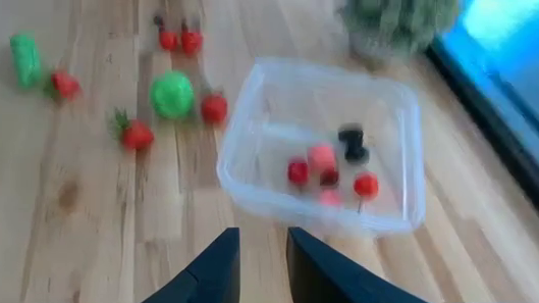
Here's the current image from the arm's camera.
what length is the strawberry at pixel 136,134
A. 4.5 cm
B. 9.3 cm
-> A.
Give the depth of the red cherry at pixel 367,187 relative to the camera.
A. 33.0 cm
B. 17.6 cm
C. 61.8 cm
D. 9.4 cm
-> A.
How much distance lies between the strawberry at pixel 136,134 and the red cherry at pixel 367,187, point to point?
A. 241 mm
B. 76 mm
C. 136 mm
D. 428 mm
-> A.
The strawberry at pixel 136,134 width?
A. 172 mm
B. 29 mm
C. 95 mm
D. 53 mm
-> B.
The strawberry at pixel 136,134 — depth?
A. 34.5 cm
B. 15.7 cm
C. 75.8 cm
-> A.
